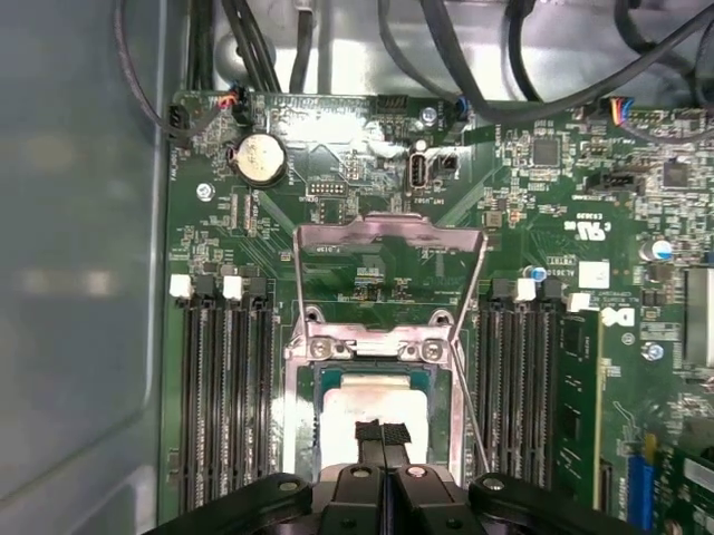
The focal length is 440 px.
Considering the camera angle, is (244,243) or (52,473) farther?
(244,243)

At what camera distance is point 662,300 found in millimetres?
193

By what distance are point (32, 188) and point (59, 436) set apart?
71 millimetres

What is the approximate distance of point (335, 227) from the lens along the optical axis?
0.462 ft

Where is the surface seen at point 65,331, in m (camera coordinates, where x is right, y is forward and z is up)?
(-0.086, 0.128, -0.017)

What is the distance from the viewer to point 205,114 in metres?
0.175

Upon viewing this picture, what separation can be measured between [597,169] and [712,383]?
10.8cm

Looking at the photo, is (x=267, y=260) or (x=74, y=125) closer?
(x=74, y=125)

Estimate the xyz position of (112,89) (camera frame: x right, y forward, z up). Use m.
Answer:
(-0.083, 0.148, 0.062)

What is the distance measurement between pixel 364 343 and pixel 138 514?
11.6cm

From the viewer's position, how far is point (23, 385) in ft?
0.369

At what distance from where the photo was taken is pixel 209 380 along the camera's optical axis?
188 millimetres

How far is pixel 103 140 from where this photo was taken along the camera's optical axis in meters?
0.145

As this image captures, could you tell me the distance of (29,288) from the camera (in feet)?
0.372

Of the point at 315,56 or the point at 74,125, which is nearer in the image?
the point at 74,125

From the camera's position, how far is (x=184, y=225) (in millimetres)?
191

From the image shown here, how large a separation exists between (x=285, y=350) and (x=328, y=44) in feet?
0.473

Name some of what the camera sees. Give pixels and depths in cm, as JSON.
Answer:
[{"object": "cpu", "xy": [368, 395], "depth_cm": 18.4}]
